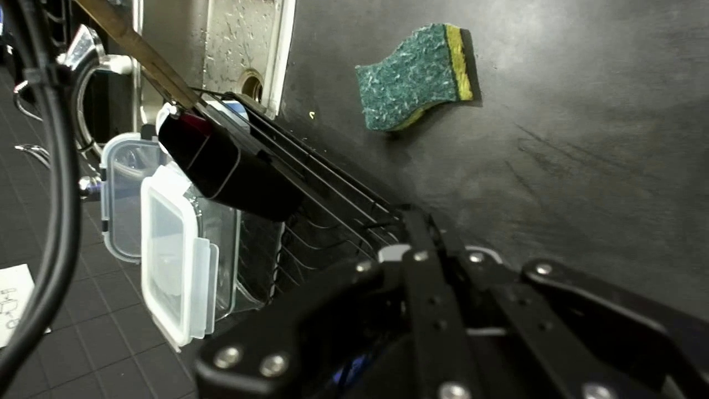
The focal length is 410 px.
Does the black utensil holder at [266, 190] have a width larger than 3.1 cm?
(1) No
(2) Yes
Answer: 2
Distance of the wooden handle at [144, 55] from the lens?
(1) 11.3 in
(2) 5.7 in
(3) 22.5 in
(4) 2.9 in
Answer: 1
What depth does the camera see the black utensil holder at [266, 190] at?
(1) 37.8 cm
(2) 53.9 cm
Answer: 1
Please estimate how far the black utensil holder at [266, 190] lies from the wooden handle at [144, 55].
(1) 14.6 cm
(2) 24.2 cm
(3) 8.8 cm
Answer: 1
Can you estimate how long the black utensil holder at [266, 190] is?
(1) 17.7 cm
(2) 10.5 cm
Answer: 1
